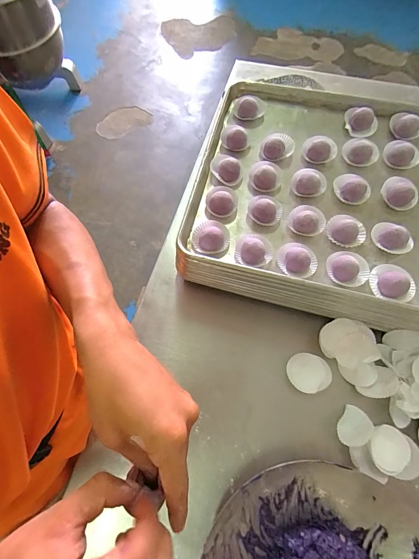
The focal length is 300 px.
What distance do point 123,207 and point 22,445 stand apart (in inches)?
60.24

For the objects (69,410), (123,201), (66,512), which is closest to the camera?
(66,512)

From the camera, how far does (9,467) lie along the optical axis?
0.267 m

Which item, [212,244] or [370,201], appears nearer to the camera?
[212,244]

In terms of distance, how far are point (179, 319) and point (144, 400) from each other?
0.353 metres

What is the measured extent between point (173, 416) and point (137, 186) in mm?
1665

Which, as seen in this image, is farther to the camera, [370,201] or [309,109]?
[309,109]

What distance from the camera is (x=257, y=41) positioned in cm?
212.1

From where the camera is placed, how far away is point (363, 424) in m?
0.482

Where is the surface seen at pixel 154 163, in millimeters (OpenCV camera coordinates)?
(-333, -673, 1733)

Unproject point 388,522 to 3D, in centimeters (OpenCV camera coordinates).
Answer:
(23.3, 32.1, 40.7)

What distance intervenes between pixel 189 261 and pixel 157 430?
1.024 feet

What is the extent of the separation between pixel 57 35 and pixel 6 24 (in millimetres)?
290

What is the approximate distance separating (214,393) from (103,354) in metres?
0.330

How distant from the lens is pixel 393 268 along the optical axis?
1.583ft

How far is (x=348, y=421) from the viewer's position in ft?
1.571

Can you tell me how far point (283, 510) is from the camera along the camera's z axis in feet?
1.365

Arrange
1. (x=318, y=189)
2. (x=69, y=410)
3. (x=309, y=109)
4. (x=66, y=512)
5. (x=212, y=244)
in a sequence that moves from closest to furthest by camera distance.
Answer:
(x=66, y=512) < (x=69, y=410) < (x=212, y=244) < (x=318, y=189) < (x=309, y=109)

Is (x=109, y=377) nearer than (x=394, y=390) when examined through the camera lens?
Yes

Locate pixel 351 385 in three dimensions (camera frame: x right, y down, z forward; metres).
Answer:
(0.230, 0.176, 0.512)

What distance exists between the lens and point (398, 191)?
0.543 meters

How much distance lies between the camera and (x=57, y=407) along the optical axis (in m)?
0.337

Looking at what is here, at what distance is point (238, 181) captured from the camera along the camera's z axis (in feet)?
1.768
